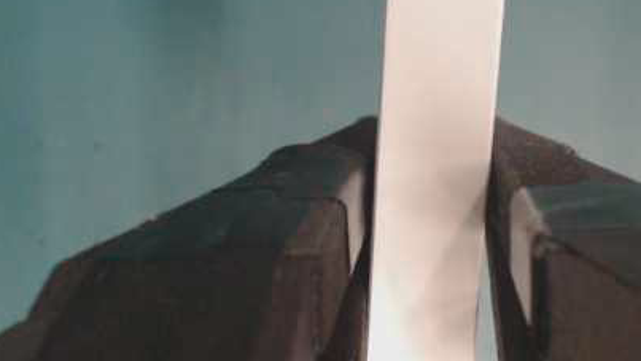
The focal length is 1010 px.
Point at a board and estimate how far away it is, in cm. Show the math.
Pixel: (441, 99)
Edge pixels: (384, 59), (498, 65)
Apparent size = sqrt((498 - 384)^2 + (65 - 59)^2) = 114 px
Physical size ≈ 1.5 cm
Distance from the camera = focal length * physical size / apparent size = 1010 * 1.5 / 114 = 13.3 cm
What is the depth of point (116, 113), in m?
0.344
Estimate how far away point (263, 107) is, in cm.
34.3
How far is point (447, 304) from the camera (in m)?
0.139
